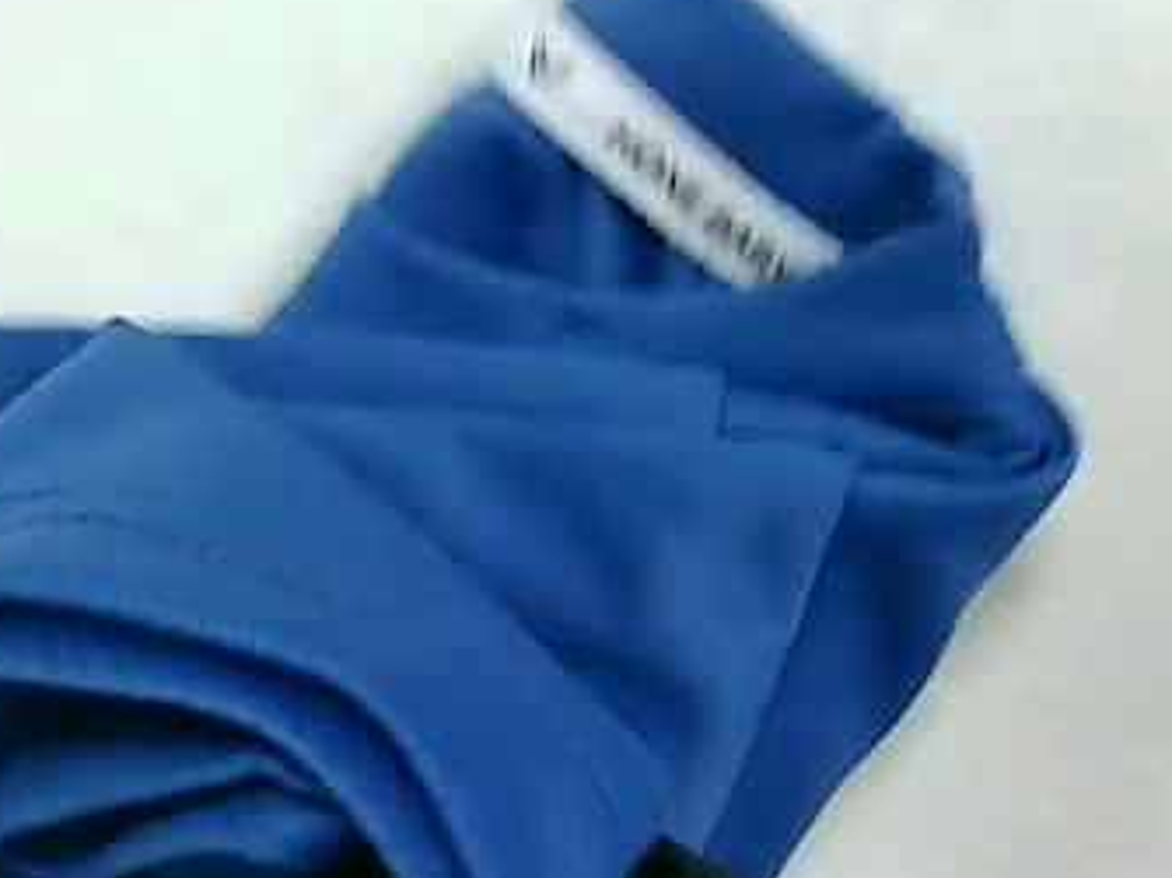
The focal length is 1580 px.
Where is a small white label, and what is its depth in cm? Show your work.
Location: (676, 152)
Edge pixels: (527, 48), (793, 275)
Apparent size = √((793 − 527)² + (275 − 48)²) = 350 px
Real size ≈ 4.3 cm
Depth = focal length × real size / apparent size = 1580 × 4.3 / 350 = 19.4 cm
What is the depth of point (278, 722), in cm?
11.5
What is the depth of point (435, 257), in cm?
18.9
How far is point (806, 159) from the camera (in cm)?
19.3
